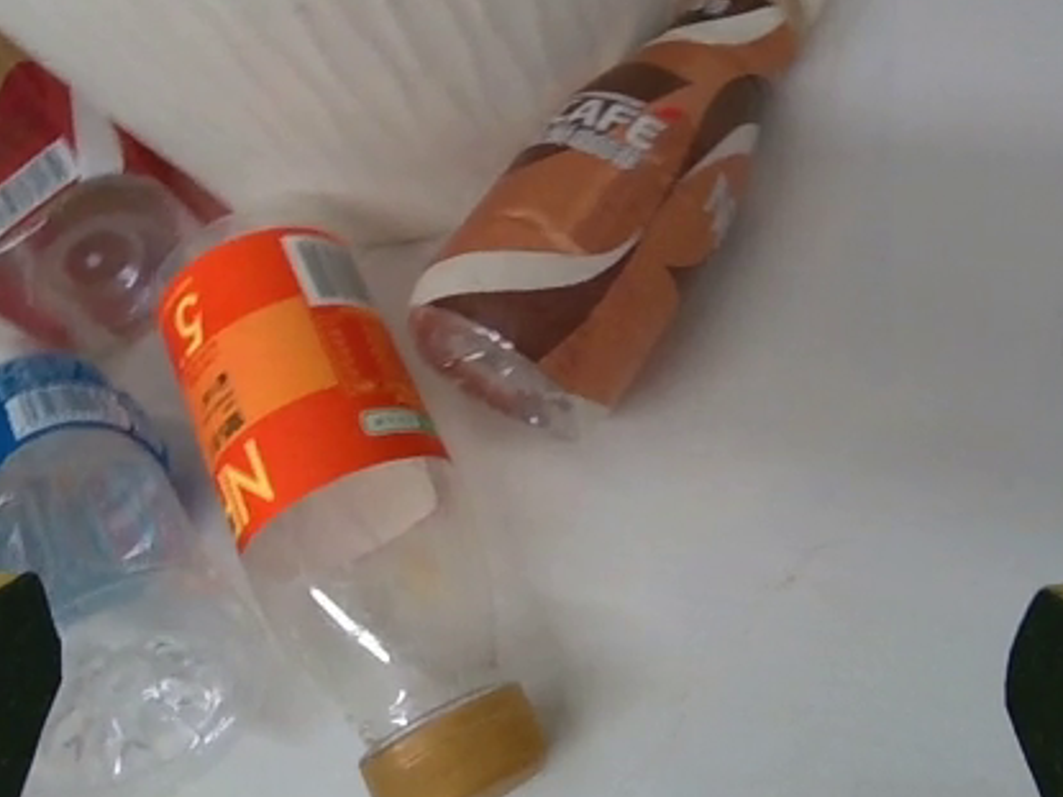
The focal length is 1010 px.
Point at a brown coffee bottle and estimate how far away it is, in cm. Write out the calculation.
Position in the image: (613, 201)
Endpoints: (559, 113), (723, 232)
Span in the image = sqrt((723 - 559)^2 + (232 - 113)^2) = 203 px
Physical span ≈ 5.3 cm
Depth = focal length * physical span / span in the image = 1010 * 5.3 / 203 = 26.4 cm
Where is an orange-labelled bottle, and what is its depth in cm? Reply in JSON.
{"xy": [306, 383], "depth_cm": 24.5}
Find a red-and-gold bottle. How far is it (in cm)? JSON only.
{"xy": [14, 152], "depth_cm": 31.0}
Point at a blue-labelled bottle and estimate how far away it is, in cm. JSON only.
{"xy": [49, 472], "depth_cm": 25.7}
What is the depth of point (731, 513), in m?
0.257
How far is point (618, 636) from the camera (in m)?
0.251
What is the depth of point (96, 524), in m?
0.254
